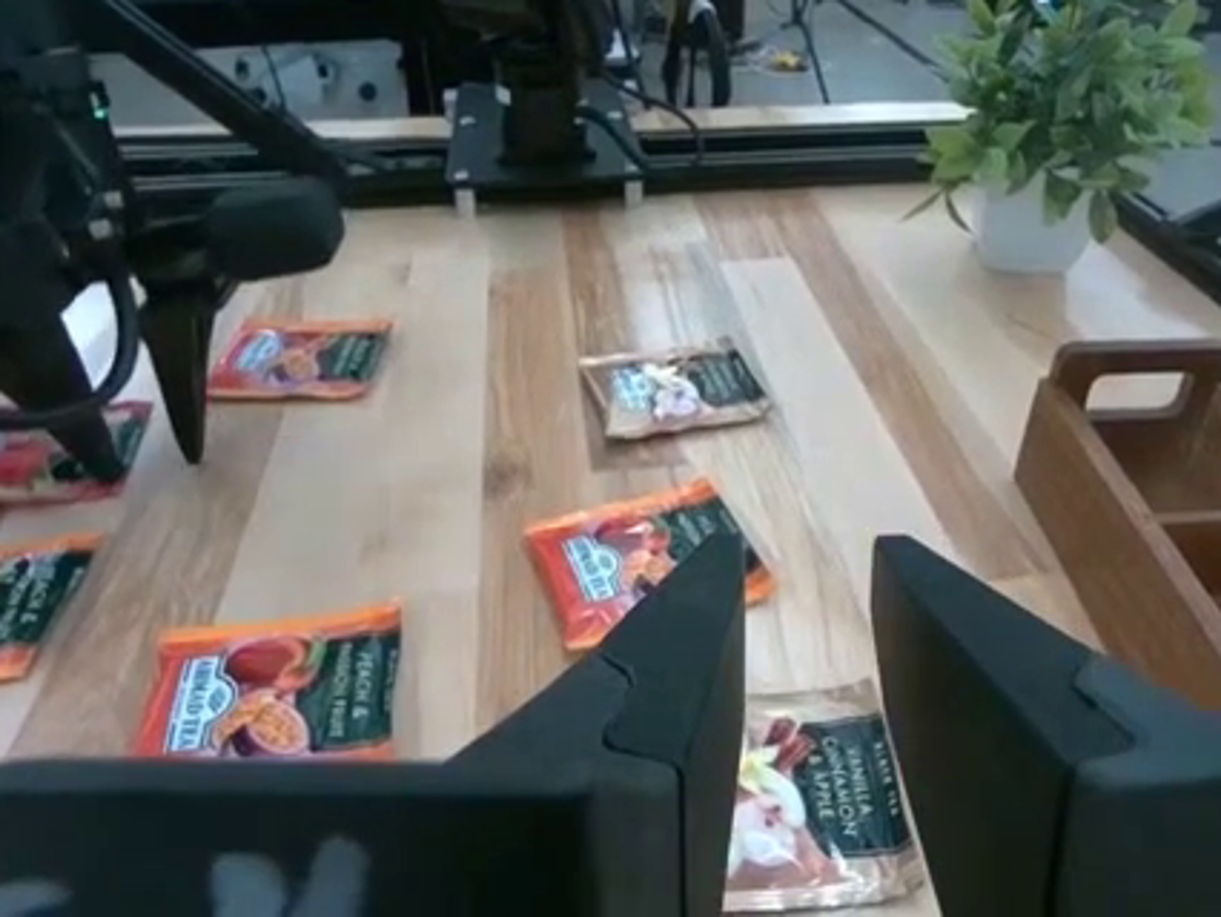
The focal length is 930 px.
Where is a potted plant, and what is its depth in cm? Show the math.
Pixel: (1076, 73)
Endpoints: (932, 181), (1190, 38)
Apparent size = sqrt((1190 - 932)^2 + (181 - 38)^2) = 295 px
Physical size: about 14.3 cm
Distance from the camera = focal length * physical size / apparent size = 930 * 14.3 / 295 = 45.1 cm
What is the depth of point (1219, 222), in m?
0.549
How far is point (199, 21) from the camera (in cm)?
92.3
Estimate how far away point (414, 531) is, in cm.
35.1
